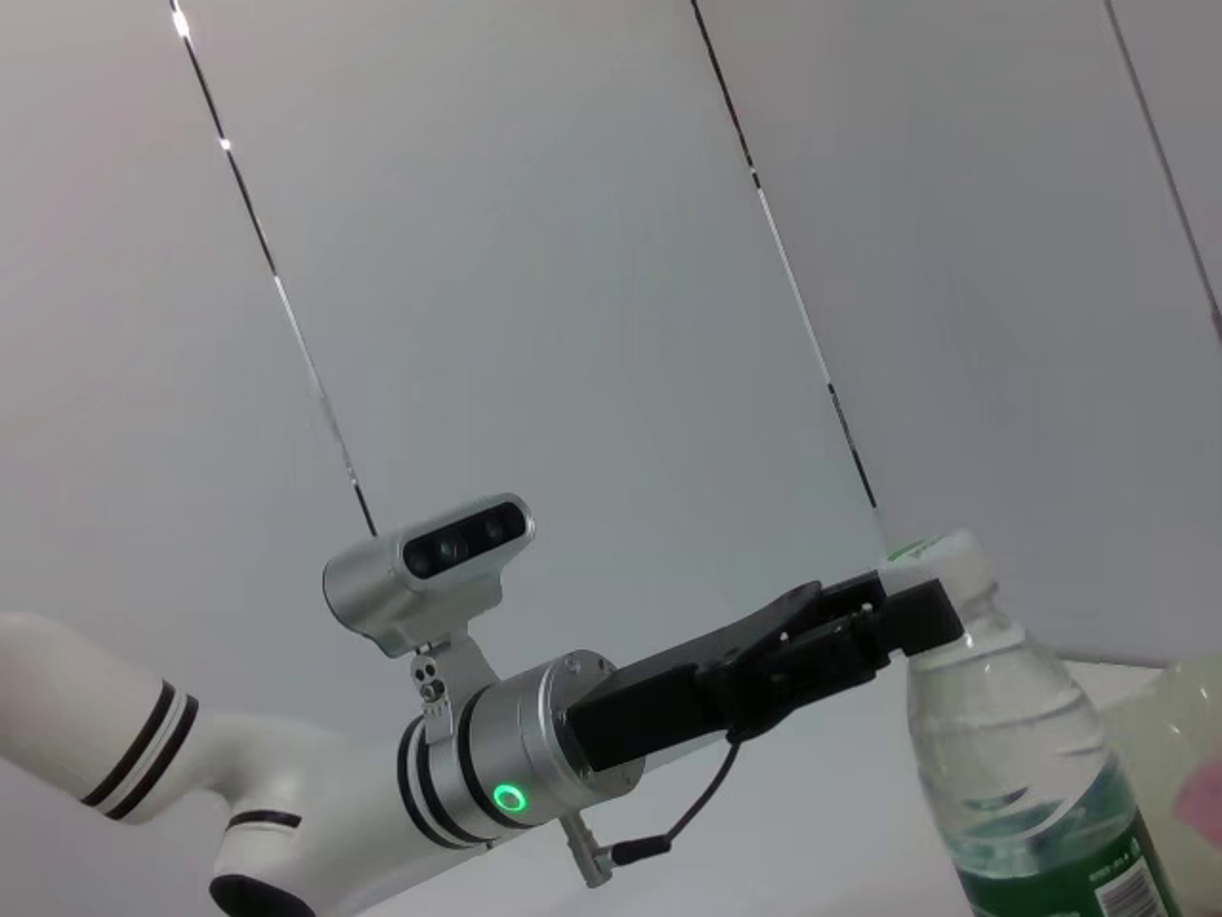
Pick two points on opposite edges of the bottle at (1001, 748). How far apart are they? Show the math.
Actual size ~ 5.8 cm
Opposite edges: (923, 781), (1094, 711)
Size in the image = sqrt((1094 - 923)**2 + (781 - 711)**2) = 185 px
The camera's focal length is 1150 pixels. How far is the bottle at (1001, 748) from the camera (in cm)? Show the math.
Depth = focal length * actual size / size in the image = 1150 * 5.8 / 185 = 36.1 cm
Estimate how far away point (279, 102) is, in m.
0.88
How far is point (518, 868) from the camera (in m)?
0.79
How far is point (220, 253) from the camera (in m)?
0.86
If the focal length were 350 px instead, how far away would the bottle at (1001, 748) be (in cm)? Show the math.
Depth = focal length * actual size / size in the image = 350 * 5.8 / 185 = 11.0 cm
